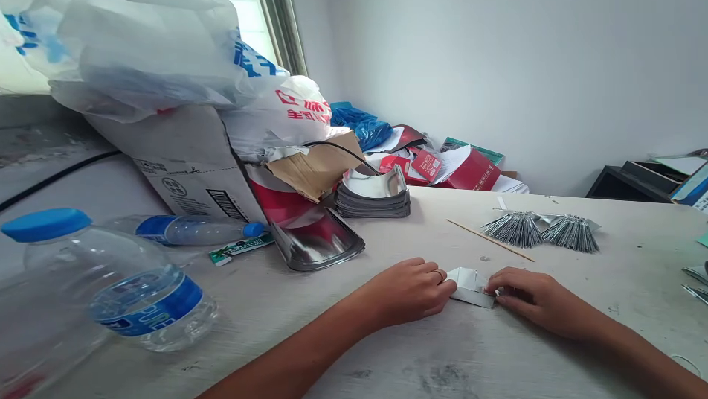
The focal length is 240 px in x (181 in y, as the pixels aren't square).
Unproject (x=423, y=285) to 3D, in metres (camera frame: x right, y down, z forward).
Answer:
(0.080, 0.131, 0.270)

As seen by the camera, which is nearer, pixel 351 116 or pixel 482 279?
pixel 482 279

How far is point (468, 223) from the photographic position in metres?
0.451

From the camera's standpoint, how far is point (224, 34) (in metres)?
0.367

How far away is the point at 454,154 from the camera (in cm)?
103.9

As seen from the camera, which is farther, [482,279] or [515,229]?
[515,229]

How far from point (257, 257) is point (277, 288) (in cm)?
9.3

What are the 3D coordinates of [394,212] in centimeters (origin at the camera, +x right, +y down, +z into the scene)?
(8.6, 3.5, 49.7)

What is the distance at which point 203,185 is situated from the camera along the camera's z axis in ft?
1.506

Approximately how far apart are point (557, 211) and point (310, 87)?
67.4 cm

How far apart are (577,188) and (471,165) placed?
0.671 meters

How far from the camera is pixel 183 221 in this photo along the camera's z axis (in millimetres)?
513

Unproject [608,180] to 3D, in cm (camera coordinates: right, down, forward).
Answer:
(122.5, -11.2, 84.8)

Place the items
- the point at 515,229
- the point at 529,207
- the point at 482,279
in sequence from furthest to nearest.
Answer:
the point at 529,207, the point at 515,229, the point at 482,279

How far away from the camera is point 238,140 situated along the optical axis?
40.4cm

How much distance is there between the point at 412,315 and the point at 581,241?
0.358 m

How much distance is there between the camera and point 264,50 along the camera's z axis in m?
0.804

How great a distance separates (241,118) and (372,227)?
320 mm

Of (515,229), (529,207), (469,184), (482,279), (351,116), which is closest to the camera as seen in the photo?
(482,279)

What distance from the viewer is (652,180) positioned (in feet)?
2.177

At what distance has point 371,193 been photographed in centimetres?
45.4

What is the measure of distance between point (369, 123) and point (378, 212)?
26.19 inches

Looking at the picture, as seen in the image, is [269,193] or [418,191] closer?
[269,193]
